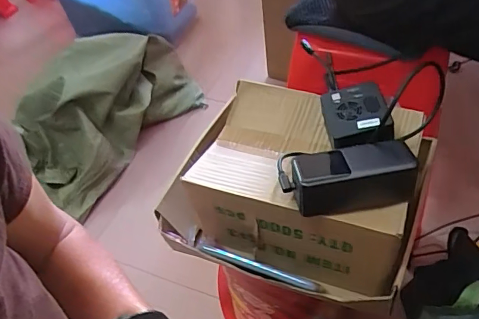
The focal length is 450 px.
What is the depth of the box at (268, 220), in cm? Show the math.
Endpoints: (186, 156), (415, 235)
Real size: about 32.3 cm
Size in the image = sqrt((415 - 186)^2 + (235 - 156)^2) = 242 px
Distance = focal length * real size / size in the image = 450 * 32.3 / 242 = 60.1 cm
